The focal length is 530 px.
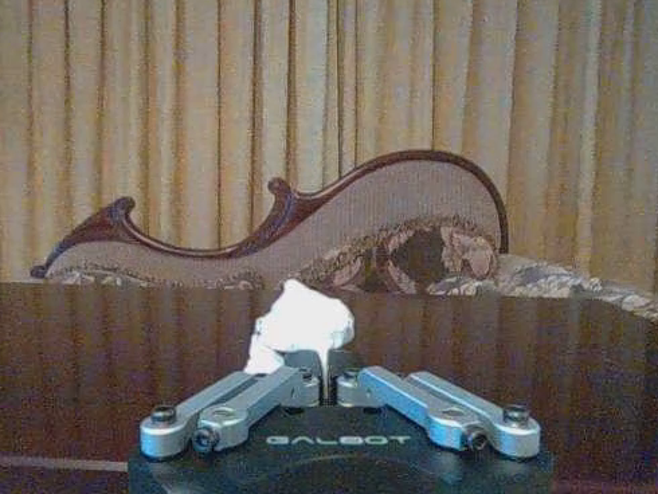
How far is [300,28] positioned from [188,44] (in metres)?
0.50

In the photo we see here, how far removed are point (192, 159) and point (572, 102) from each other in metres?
1.73

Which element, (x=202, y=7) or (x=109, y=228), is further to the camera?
(x=202, y=7)

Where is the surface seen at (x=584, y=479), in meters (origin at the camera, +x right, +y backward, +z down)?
(0.137, -0.291, 0.125)

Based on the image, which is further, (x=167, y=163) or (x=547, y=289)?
(x=167, y=163)

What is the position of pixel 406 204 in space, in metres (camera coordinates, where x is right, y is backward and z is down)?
(0.262, -1.816, -0.145)

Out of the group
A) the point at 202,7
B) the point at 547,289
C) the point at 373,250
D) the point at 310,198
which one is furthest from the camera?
the point at 202,7

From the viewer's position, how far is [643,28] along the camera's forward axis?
2372 mm

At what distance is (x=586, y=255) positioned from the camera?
2.41 metres

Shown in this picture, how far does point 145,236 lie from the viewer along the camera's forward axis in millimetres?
1878

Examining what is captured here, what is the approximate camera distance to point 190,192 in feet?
7.79

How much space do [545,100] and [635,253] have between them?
2.660ft

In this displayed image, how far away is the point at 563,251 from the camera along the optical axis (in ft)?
8.17

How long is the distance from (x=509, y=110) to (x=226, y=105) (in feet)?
4.13

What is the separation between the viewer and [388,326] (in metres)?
0.55

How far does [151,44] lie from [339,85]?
866mm

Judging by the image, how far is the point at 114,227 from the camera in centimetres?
185.5

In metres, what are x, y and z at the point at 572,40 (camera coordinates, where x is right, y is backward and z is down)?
(1.079, -2.376, -0.916)

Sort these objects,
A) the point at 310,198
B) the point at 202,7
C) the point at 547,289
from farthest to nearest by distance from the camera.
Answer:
1. the point at 202,7
2. the point at 310,198
3. the point at 547,289

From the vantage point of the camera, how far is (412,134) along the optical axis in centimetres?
239.7

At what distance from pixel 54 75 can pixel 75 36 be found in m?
0.20

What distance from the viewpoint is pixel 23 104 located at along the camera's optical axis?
2.32 meters
